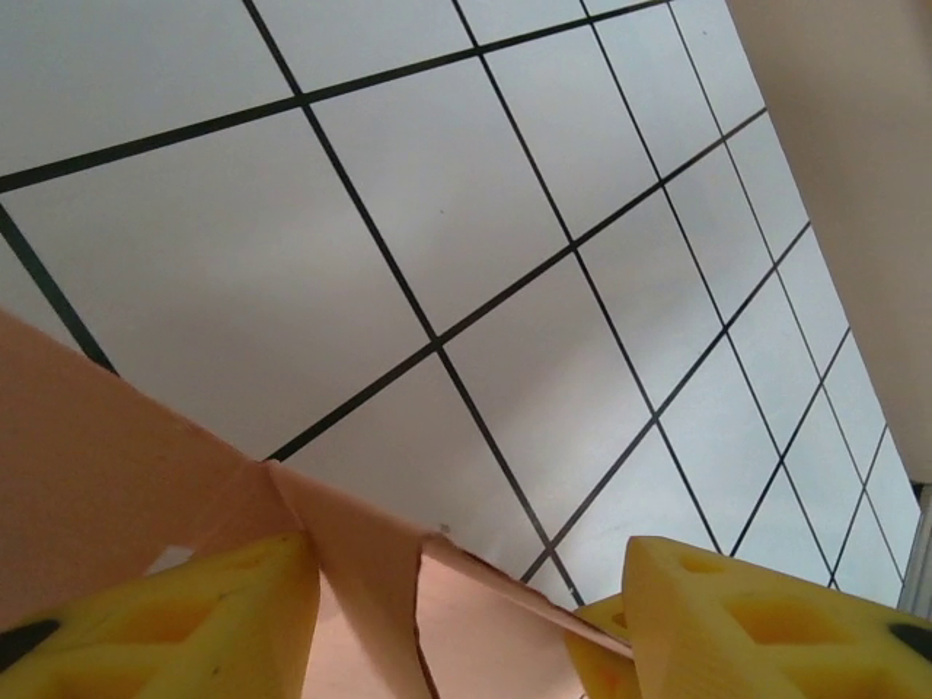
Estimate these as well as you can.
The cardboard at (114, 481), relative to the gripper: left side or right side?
left

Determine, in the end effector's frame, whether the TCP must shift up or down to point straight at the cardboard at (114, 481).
down

